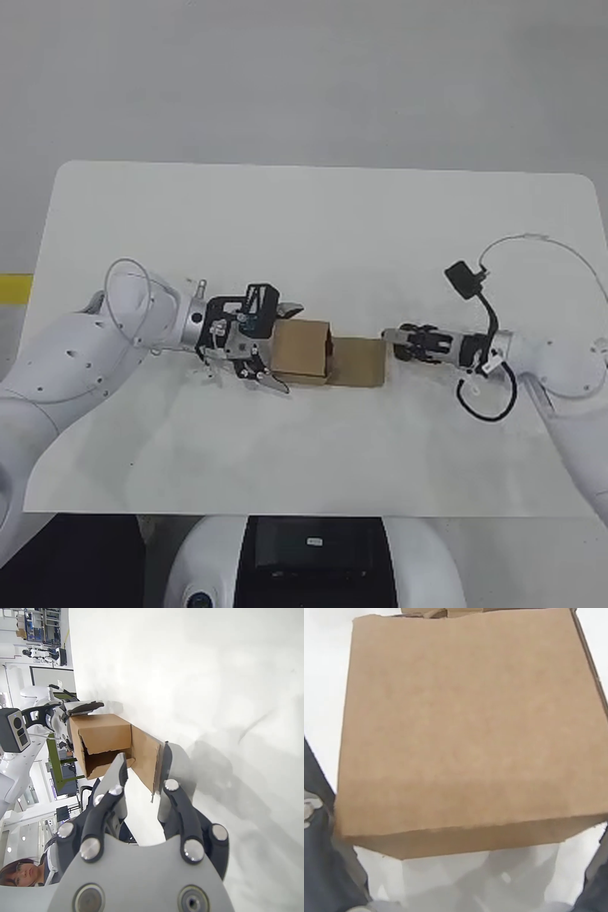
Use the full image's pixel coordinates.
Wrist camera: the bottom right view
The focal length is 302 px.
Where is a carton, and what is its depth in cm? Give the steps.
Location: (470, 710)
Edges: (342, 728), (606, 700)
Size in pixels = √((606 - 342)² + (728 - 700)²) = 265 px
Actual size ≈ 8.1 cm
Depth = focal length · actual size / size in pixels = 302 · 8.1 / 265 = 9.2 cm
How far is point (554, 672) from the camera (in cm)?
9.8
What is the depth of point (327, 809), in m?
0.082
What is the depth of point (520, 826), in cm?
8.2
